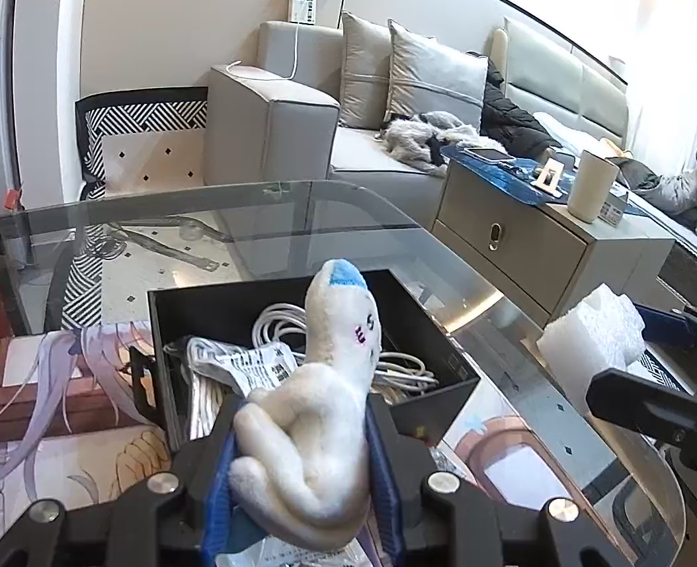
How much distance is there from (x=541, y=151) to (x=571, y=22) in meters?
1.558

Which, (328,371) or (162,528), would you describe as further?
(328,371)

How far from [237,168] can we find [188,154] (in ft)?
1.892

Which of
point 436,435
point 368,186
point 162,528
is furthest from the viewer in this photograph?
point 368,186

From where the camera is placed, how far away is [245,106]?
1.007 m

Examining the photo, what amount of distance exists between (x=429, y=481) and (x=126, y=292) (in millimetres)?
354

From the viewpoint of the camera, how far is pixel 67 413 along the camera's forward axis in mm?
217

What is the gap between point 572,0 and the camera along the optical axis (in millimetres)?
1965

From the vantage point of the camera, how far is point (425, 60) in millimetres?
1311

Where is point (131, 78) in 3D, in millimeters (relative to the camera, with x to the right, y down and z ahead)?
(-807, -805, 1254)

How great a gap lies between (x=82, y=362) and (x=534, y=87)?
8.065 feet

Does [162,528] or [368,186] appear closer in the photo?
[162,528]

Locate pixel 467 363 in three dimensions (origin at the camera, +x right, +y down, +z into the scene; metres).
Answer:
(0.074, 0.048, 0.239)

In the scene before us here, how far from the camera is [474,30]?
1.774 m

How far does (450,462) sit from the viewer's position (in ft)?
0.855

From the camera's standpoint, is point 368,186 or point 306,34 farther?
point 306,34

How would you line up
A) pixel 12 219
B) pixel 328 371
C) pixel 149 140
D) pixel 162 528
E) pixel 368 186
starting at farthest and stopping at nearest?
pixel 149 140
pixel 368 186
pixel 12 219
pixel 328 371
pixel 162 528

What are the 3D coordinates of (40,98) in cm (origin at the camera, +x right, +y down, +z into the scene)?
(-77.1, -49.3, 73.9)

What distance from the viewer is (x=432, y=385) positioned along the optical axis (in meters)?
0.255

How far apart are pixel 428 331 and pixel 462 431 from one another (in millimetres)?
89

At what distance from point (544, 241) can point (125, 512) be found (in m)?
0.827

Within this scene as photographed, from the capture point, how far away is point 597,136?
252.2 cm

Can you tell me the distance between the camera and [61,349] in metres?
0.259
